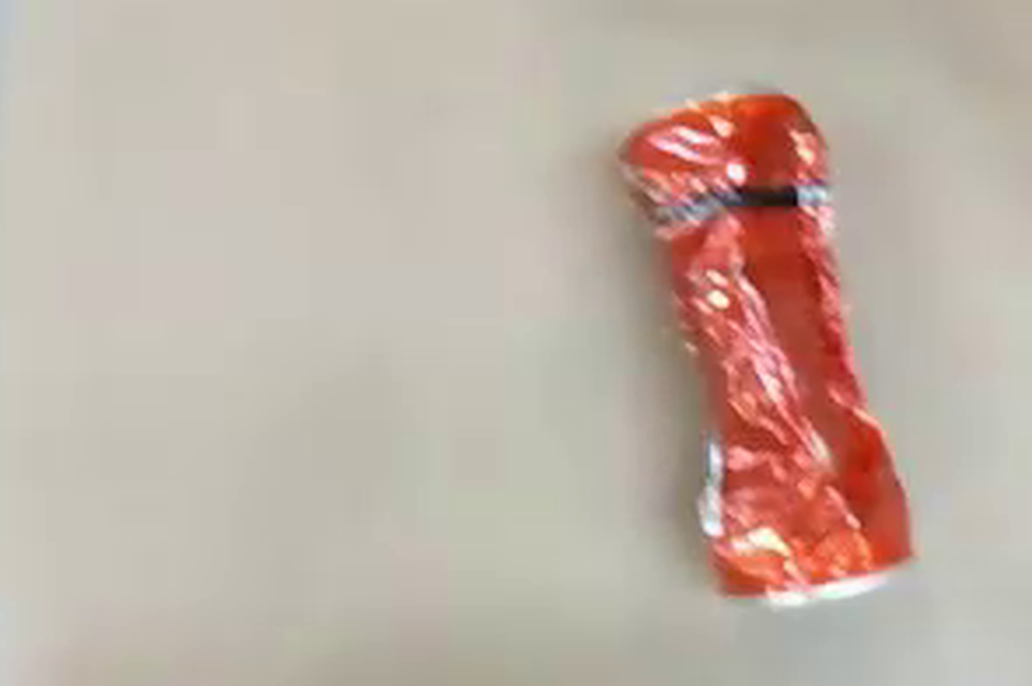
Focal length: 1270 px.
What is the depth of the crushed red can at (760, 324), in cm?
30.6
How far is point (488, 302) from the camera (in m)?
0.339
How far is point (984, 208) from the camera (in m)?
0.356
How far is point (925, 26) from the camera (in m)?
0.355
